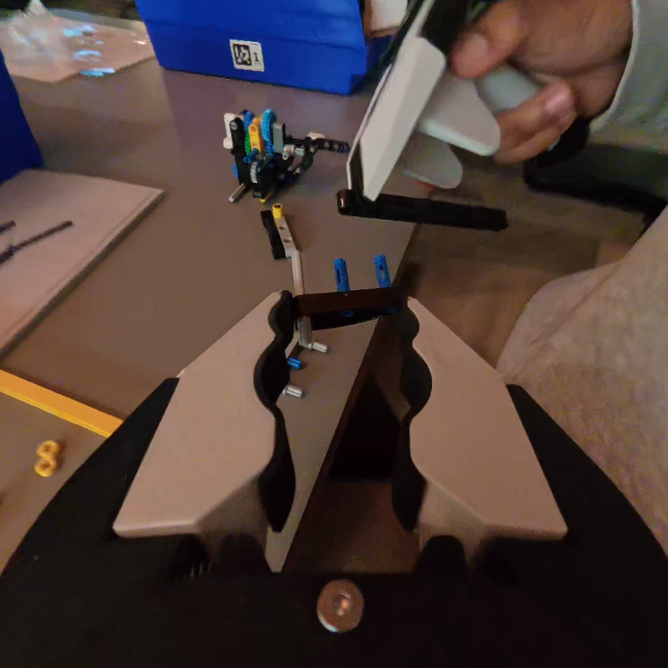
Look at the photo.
In the comparison between the surface at [43, 331] and the short black beam located at [348, 306], the closer to the camera is the short black beam located at [348, 306].
Of the partly built colourful lego model located at [264, 149] and the yellow beam located at [44, 399], the one sitting further away is the partly built colourful lego model.
In this image, the depth of the surface at [499, 268] is roughly 31.3 centimetres.
The segment joining the partly built colourful lego model located at [264, 149] and the short black beam located at [348, 306] has a length of 22.5 centimetres.
The open instruction booklet located at [3, 251] is at a depth of 27.5 centimetres.
The surface at [547, 41] is at a depth of 18.4 centimetres.
In this photo, of the surface at [0, 335] and the surface at [558, 406], the one closer to the camera is the surface at [558, 406].
